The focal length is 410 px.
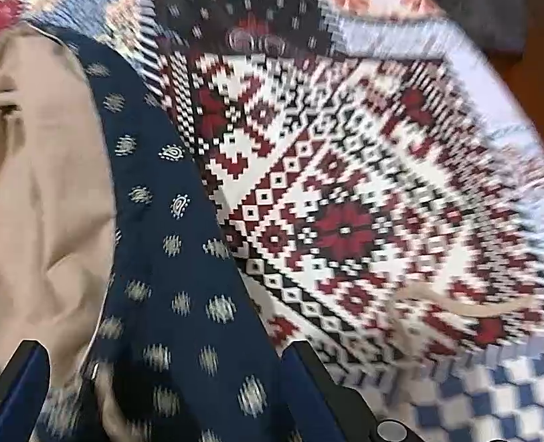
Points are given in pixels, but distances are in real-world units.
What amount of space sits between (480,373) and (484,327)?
1.05 inches

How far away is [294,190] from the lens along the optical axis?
0.825 feet

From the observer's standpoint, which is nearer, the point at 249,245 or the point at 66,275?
the point at 66,275

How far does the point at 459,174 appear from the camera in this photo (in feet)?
0.814

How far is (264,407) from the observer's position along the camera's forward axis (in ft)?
0.458

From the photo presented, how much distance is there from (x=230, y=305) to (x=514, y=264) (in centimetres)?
17.2

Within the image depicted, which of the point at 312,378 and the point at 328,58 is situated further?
the point at 328,58

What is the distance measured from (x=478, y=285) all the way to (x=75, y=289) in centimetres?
21.3

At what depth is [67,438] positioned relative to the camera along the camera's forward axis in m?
0.123

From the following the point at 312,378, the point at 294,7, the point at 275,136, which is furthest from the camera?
the point at 294,7

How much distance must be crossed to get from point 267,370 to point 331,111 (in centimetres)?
18.0

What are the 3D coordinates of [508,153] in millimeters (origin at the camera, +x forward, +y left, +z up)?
(249, -167, 47)

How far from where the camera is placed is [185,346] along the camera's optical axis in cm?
15.5

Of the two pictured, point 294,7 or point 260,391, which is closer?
point 260,391

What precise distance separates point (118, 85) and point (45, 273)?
10.6cm

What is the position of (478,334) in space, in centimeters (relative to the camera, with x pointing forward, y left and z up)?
(19.9, -11.6, -5.7)

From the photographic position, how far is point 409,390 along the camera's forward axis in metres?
0.186

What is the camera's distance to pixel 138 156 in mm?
194

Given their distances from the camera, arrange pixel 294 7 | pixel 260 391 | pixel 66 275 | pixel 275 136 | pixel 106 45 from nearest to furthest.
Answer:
pixel 260 391 → pixel 66 275 → pixel 106 45 → pixel 275 136 → pixel 294 7

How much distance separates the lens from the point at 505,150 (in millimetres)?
251

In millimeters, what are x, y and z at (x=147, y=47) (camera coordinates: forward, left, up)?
(241, 74, 114)

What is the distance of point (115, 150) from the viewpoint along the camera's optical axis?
0.192 meters

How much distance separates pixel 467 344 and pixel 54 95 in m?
0.258
